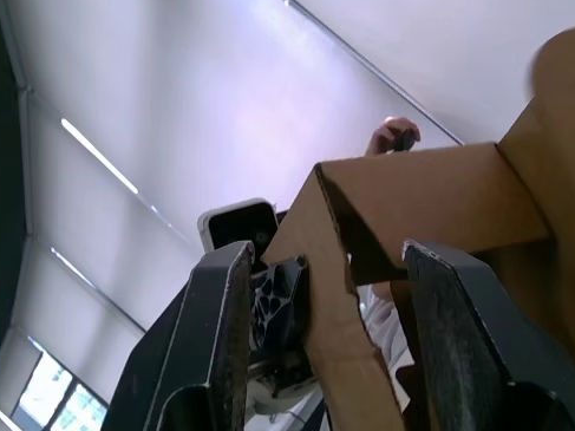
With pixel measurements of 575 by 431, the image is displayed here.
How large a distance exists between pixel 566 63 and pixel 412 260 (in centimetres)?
5.5

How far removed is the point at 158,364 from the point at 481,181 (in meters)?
0.09

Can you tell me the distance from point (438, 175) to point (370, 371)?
0.173ft

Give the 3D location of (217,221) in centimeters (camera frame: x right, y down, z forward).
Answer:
(-3.6, 0.3, 24.2)

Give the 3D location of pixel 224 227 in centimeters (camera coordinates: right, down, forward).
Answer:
(-3.3, 0.6, 24.4)

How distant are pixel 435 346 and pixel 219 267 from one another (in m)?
0.04

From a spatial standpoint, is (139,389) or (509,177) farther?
(509,177)

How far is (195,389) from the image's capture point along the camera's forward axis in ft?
0.20

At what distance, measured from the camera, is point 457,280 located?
75mm

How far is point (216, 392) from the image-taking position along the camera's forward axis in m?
0.06

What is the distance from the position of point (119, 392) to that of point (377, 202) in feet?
0.24

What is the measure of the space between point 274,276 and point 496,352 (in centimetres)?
8.6

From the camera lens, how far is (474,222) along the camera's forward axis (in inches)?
4.47

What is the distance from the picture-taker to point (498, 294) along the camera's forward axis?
0.07m

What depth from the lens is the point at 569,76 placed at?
9.7 centimetres

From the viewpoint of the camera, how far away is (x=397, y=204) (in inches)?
4.41

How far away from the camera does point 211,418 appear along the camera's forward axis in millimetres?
62

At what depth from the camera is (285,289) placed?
0.448 feet

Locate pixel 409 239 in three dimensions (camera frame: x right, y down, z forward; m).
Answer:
(0.028, 0.006, 0.106)
